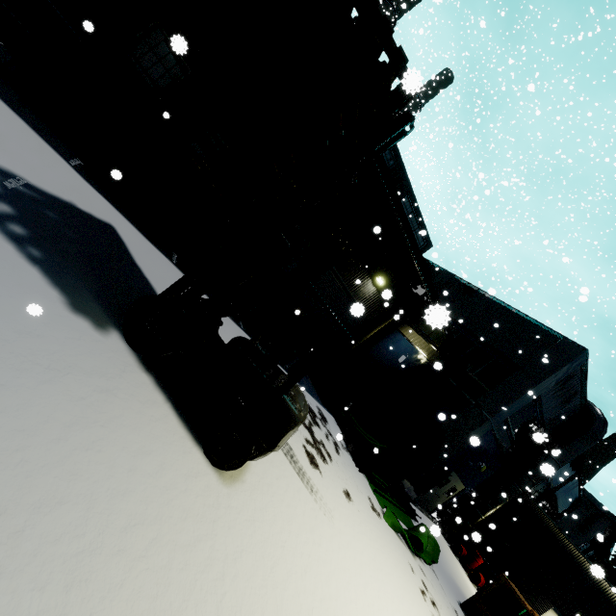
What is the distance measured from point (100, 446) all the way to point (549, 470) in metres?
5.46

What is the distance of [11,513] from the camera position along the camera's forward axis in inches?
70.3

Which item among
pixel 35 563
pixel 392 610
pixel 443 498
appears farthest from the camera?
pixel 443 498

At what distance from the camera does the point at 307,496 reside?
5.39 m

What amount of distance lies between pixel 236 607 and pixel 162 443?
1578 millimetres

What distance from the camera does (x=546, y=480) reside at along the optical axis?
70.8 ft

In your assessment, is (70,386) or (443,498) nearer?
(70,386)

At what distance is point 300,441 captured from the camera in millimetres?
6887

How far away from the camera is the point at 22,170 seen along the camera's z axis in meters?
4.19

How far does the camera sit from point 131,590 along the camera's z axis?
81.0 inches

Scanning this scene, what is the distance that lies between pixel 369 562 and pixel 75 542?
5739 mm

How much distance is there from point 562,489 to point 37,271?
32328 millimetres

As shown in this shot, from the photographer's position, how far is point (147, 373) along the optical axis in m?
3.71

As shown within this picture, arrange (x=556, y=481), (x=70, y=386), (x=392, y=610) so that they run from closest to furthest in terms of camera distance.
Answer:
(x=70, y=386) < (x=392, y=610) < (x=556, y=481)

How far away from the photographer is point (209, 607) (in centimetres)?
246

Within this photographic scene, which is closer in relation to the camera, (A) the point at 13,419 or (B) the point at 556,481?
(A) the point at 13,419

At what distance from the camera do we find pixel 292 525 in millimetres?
4305

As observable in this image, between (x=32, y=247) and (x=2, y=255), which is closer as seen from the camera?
(x=2, y=255)

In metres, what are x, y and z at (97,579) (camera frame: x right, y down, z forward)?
(-1.32, 1.71, 1.94)

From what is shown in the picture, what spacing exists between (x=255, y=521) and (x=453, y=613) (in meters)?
9.23

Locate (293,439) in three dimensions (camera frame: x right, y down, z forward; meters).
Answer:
(-0.32, 2.79, 6.55)

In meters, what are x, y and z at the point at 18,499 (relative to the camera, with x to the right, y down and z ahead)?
(-1.75, 1.15, 1.86)

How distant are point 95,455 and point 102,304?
6.53ft
